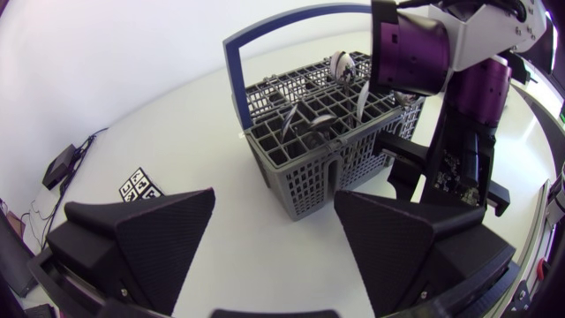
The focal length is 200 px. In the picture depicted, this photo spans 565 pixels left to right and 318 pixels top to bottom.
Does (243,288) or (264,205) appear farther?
(264,205)

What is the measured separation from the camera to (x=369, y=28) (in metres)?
0.75

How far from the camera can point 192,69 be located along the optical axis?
609 millimetres

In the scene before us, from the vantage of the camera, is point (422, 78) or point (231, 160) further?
point (231, 160)

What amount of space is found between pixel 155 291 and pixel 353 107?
20.7cm

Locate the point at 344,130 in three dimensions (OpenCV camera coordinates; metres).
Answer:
(0.063, -0.013, 0.172)

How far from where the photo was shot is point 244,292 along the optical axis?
186 mm

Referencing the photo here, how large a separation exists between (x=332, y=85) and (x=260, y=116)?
0.295ft

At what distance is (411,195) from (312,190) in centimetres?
10.4

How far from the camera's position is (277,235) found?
0.23m

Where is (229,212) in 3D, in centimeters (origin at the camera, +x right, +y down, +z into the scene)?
(-6.3, 9.7, 26.8)

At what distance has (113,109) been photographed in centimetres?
55.1

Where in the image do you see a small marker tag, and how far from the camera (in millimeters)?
(141, 185), 255 millimeters

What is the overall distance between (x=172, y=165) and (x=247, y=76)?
13.02 inches

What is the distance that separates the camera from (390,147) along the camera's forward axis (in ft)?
0.55

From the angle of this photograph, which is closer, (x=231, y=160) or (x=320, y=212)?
(x=320, y=212)

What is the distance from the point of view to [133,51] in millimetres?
477

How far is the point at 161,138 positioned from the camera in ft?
1.41
